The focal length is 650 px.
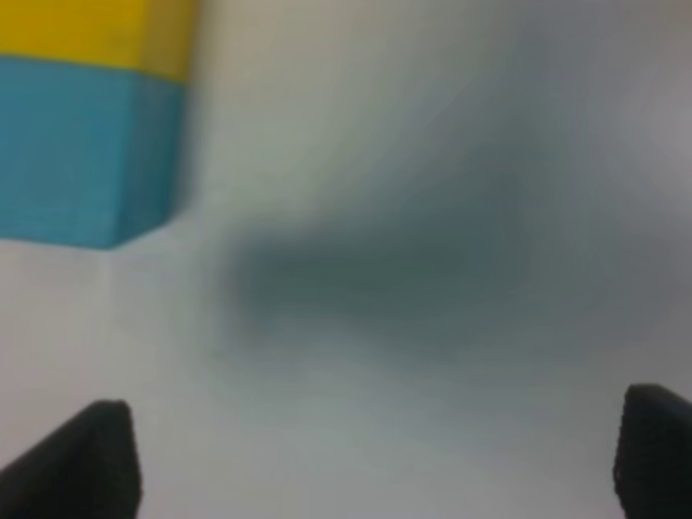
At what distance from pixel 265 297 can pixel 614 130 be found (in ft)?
0.360

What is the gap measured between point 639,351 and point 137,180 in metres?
0.148

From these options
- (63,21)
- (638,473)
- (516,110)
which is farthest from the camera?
(516,110)

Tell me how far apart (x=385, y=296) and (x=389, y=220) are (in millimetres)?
23

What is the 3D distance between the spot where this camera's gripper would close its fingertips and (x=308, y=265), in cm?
8.0

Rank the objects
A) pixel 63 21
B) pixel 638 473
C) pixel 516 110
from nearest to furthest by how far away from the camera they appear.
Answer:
pixel 638 473, pixel 63 21, pixel 516 110

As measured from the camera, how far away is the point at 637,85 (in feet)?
0.588

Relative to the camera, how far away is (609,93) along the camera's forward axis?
0.180m

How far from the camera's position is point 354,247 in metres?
0.190

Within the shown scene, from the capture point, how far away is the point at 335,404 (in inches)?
7.82

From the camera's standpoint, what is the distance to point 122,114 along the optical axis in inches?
5.86

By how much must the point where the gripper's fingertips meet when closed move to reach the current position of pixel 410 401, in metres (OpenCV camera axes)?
(0.016, 0.011, 0.078)

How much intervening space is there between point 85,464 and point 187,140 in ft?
0.360

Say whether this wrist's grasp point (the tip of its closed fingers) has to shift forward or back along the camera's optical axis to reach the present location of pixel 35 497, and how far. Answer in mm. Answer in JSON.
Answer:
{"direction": "back", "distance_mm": 34}

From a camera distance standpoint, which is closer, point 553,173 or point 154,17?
point 154,17

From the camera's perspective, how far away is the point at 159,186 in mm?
180

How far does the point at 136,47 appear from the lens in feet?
0.482

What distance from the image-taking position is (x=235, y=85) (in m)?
0.184

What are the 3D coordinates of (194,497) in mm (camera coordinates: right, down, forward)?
(-47, 73, 206)

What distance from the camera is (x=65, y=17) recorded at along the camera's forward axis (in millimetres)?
145

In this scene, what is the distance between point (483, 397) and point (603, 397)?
3.5 cm

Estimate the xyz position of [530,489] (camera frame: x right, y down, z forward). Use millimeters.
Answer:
(57, 69, 200)

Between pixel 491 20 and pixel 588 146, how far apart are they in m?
0.044

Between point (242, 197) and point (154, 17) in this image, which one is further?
point (242, 197)

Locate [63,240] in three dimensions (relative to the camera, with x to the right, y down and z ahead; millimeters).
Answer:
(-65, -5, 153)

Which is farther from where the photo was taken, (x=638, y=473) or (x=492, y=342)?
(x=492, y=342)

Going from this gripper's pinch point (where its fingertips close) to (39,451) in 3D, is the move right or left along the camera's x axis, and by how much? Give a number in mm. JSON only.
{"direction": "left", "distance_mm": 49}
